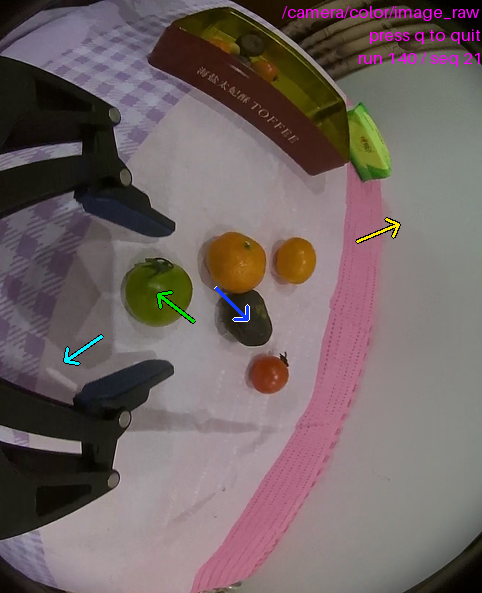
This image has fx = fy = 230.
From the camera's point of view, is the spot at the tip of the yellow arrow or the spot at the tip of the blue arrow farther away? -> the spot at the tip of the yellow arrow
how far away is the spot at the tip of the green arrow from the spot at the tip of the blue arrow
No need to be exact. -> around 6 centimeters
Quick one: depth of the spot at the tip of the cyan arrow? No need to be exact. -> around 11 centimeters
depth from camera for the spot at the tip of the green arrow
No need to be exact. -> around 11 centimeters
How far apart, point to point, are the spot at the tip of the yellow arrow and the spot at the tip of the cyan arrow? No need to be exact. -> around 52 centimeters
